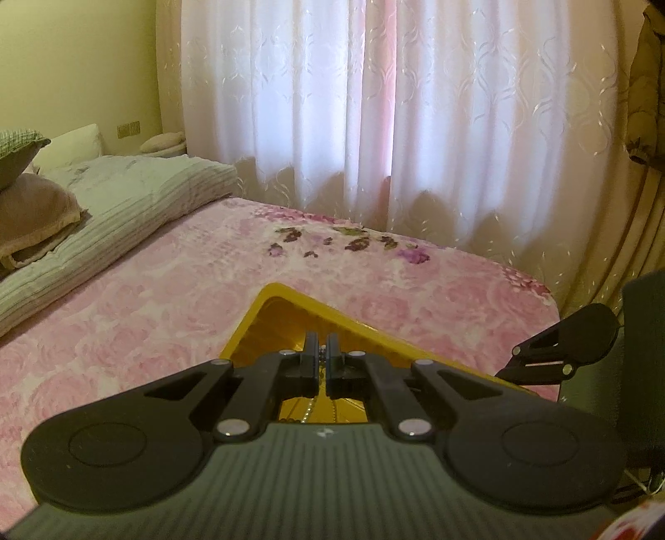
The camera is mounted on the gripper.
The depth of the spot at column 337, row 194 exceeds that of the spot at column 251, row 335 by 104.6 cm.
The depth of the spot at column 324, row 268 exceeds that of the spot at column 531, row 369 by 38.8 cm.
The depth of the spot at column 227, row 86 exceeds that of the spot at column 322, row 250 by 72.3 cm.
